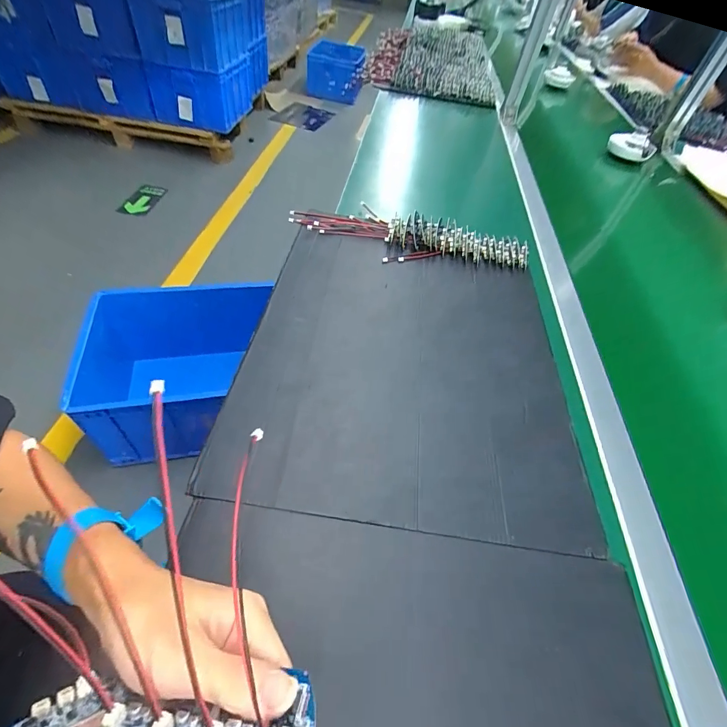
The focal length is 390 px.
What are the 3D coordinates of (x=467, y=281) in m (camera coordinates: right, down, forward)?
(0.152, -0.120, 0.564)

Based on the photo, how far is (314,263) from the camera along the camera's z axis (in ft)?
1.811

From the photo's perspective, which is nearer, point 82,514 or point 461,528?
point 82,514

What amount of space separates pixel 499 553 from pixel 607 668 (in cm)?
10.0

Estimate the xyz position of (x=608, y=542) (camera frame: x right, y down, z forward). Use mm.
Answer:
(213, 155, 335)

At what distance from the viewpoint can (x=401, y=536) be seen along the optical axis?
32.1 centimetres

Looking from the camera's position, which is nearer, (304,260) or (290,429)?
(290,429)

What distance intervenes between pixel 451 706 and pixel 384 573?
0.101m

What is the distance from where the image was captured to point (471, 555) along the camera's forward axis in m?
0.318

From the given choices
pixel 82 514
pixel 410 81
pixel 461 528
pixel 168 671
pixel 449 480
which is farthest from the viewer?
pixel 410 81

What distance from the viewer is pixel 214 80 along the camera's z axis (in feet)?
6.858

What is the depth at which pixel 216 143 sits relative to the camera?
6.988 ft

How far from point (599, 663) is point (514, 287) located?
1.414ft

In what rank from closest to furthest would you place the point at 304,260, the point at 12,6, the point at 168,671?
the point at 168,671 < the point at 304,260 < the point at 12,6

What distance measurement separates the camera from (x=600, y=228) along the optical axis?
123.3 centimetres

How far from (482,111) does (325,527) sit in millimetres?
1255

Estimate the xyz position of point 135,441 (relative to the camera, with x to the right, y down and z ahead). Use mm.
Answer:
(-548, 188, 927)

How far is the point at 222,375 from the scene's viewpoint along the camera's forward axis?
1.287 meters

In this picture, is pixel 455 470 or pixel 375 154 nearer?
pixel 455 470

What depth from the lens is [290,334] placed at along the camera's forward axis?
0.463 meters

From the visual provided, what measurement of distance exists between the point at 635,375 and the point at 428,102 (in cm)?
95.6

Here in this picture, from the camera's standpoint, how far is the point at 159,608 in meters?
0.203

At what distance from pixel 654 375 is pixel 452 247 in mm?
672
